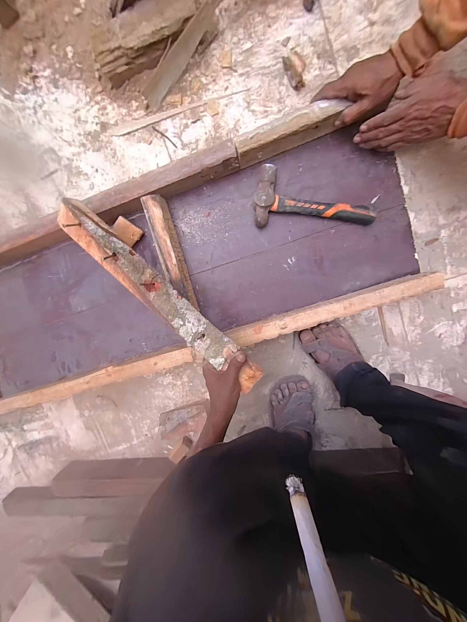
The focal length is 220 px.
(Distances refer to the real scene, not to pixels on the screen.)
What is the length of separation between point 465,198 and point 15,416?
1309mm

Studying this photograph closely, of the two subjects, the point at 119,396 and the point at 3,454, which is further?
the point at 3,454

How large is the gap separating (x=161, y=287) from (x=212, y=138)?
368mm

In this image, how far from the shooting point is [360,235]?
480 millimetres

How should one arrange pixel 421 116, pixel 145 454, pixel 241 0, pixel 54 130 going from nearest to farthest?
pixel 421 116
pixel 241 0
pixel 54 130
pixel 145 454

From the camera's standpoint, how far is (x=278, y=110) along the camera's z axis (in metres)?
0.474

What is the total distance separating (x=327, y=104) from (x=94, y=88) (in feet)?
1.729

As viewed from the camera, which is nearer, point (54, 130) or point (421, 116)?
point (421, 116)

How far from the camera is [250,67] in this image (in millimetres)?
464

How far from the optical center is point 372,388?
382 mm

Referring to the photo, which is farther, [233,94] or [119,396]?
[119,396]

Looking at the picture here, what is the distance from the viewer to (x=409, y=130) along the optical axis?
374 millimetres

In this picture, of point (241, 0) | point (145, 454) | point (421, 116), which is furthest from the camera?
point (145, 454)

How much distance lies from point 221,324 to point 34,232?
47.9 centimetres

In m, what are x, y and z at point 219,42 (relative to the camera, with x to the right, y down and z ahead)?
(-0.029, -0.574, 0.462)

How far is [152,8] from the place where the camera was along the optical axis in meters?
0.428

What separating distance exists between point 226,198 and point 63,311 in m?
0.506

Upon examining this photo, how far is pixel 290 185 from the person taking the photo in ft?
1.571

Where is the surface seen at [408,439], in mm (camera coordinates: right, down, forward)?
(236, 174, 296)

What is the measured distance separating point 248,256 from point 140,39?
18.62 inches

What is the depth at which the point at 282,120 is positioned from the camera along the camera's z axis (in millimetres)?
413

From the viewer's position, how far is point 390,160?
0.452 metres

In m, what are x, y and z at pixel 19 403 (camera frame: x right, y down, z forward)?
(-0.555, 0.239, 0.576)
